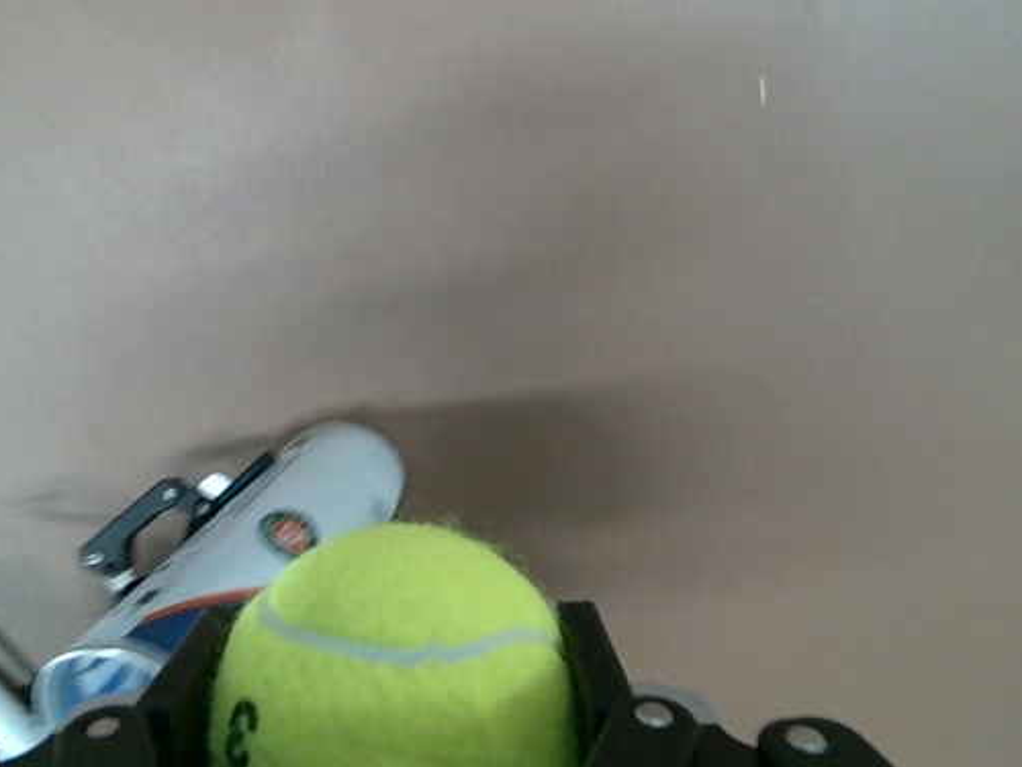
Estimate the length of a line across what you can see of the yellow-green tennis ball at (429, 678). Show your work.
Real size ≈ 5.4 cm
Edge pixels: (217, 678), (569, 678)
Size in the image = 569 - 217 = 352 px
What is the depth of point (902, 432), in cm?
36.9
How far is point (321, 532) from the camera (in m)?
0.361
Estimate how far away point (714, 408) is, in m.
0.391
